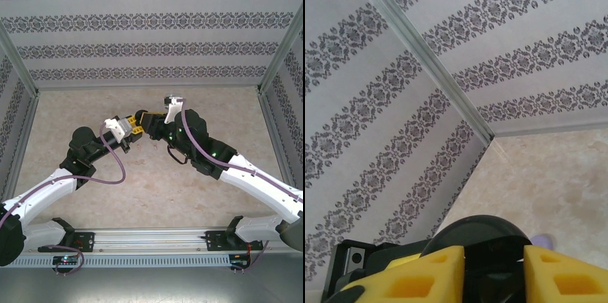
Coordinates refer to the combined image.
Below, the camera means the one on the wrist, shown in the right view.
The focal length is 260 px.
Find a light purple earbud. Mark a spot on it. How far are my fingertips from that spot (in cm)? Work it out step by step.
Where the fingertips would meet: pixel (494, 258), depth ~ 9.3 cm
Light purple earbud: pixel (543, 239), depth ~ 49.6 cm
Forward = object depth - fingertip depth = 49.6 - 9.3 = 40.3 cm
Right of the fingertips ~ 9.7 cm
Down from the fingertips ~ 11.7 cm
Distance = sqrt(forward**2 + right**2 + down**2) = sqrt(40.3**2 + 9.7**2 + 11.7**2) = 43.1 cm
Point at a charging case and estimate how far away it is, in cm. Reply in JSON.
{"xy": [480, 230], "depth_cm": 9.7}
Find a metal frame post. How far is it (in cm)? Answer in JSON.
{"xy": [433, 72], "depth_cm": 77.6}
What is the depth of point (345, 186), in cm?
61.0
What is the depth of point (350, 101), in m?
0.619
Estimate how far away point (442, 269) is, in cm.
7.3
